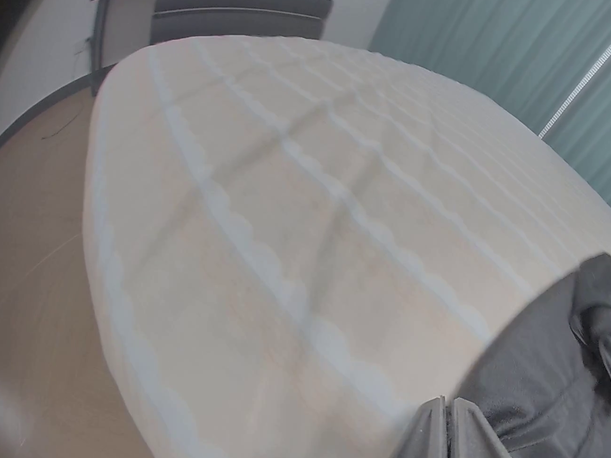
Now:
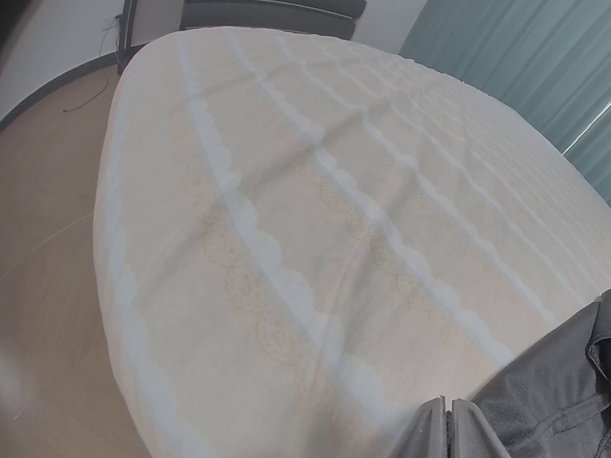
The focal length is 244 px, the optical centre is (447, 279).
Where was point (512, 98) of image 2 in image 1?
[485, 85]
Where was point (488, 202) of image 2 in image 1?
[455, 179]
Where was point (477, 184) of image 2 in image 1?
[444, 163]
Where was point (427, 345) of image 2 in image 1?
[392, 305]
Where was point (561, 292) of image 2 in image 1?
[533, 259]
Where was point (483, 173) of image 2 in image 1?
[450, 153]
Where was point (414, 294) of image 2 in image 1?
[378, 260]
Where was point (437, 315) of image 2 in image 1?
[401, 279]
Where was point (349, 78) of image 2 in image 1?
[314, 74]
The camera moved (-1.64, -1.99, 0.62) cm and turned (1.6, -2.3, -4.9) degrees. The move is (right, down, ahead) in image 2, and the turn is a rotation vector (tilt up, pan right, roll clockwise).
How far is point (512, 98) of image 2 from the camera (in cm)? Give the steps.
Match in image 1: (485, 85)
Lens distortion: too large to triangulate
Depth ~ 135.7 cm
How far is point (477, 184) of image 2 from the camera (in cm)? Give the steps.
Match in image 1: (444, 163)
Lens distortion: too large to triangulate
Depth ~ 27.3 cm
